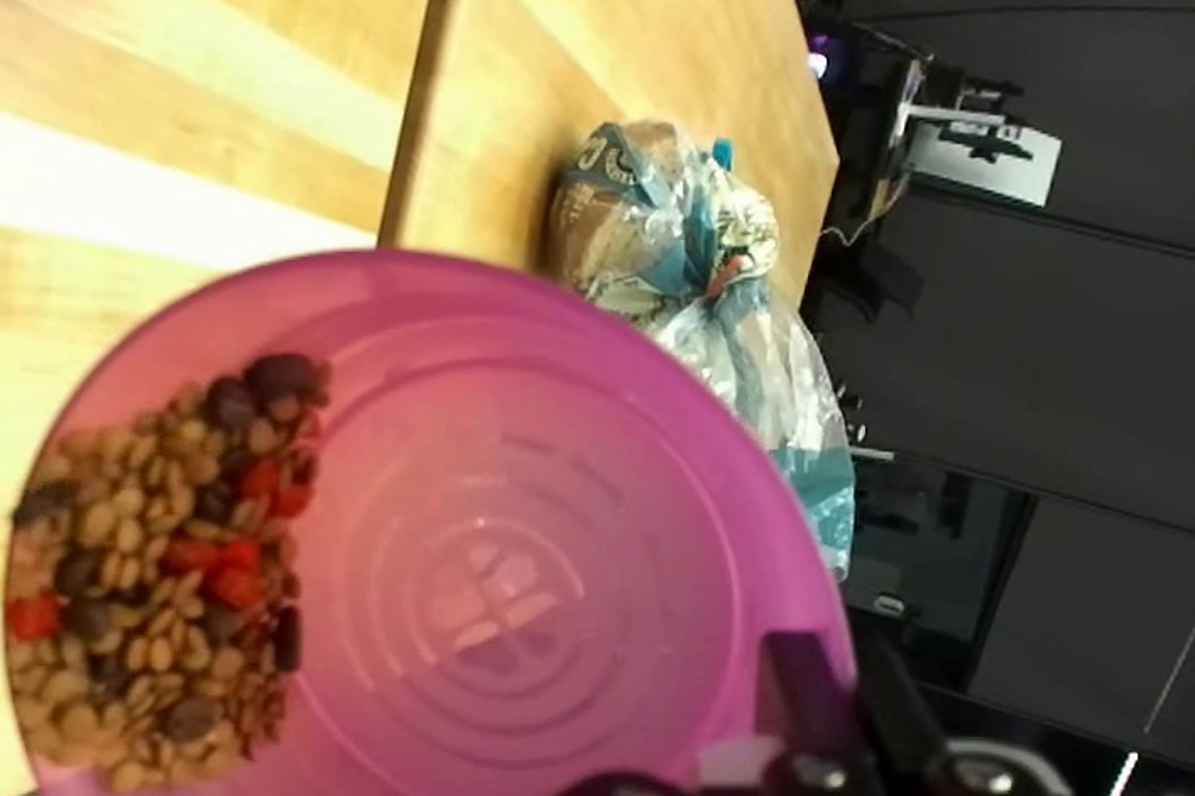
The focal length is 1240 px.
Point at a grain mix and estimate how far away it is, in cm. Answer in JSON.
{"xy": [159, 602], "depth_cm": 17.5}
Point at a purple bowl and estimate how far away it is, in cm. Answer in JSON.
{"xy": [523, 484], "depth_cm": 18.3}
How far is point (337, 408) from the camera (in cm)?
17.9
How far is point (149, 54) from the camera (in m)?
0.345
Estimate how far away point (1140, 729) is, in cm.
547.0
